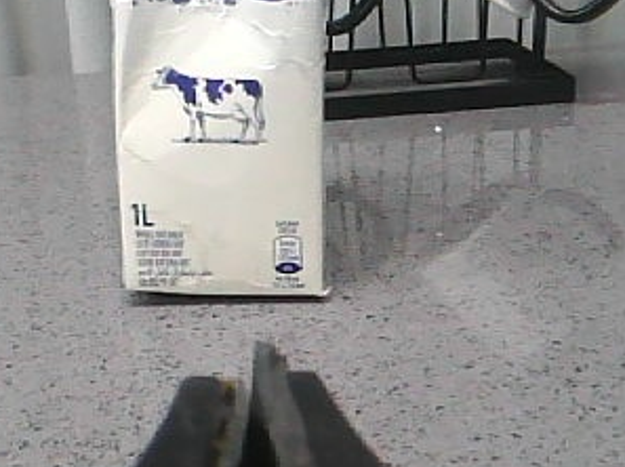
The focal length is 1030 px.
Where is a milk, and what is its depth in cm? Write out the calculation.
Location: (219, 26)
Edge pixels: (114, 23), (323, 23)
Size in pixels = 323 - 114 = 209 px
True size ~ 7.0 cm
Depth = focal length * true size / size in pixels = 1030 * 7.0 / 209 = 34.5 cm
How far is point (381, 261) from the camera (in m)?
0.41
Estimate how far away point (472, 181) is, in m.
0.49
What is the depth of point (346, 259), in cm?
41.6
